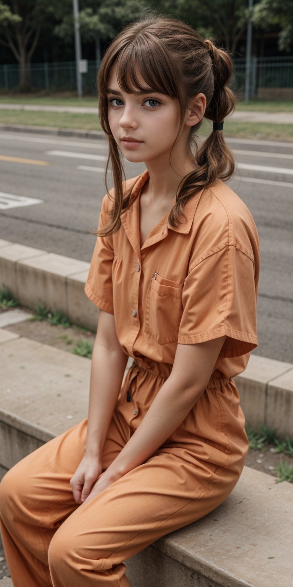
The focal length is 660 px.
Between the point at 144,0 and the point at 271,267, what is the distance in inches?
1039

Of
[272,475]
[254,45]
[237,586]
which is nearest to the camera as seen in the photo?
[237,586]

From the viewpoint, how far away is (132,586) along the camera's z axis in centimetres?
227

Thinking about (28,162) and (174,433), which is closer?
(174,433)

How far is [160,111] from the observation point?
6.13 feet

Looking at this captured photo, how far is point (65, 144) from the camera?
49.4 ft

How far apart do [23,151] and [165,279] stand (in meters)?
12.7

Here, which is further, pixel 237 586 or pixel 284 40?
pixel 284 40

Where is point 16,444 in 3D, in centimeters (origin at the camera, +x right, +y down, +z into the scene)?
(-57, 66, 288)

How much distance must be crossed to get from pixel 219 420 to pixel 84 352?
1.84 meters

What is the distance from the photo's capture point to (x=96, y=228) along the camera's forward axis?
7098mm

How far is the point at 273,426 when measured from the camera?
2.97 metres

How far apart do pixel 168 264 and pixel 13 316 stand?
103 inches

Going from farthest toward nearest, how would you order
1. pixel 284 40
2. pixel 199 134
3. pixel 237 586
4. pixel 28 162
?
pixel 284 40
pixel 28 162
pixel 199 134
pixel 237 586

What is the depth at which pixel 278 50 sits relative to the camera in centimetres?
3138

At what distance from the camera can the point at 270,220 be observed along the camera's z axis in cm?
758

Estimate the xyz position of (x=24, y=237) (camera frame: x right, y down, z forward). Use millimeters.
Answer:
(-1272, -577, 6824)

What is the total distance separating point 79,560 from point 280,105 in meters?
23.0

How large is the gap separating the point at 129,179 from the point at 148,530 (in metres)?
1.16

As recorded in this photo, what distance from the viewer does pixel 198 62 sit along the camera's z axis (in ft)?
6.09

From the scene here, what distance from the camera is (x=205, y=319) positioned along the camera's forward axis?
1.83m

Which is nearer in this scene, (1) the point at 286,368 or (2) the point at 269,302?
(1) the point at 286,368

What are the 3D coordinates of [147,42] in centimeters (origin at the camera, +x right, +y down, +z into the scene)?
(0, -69, 180)
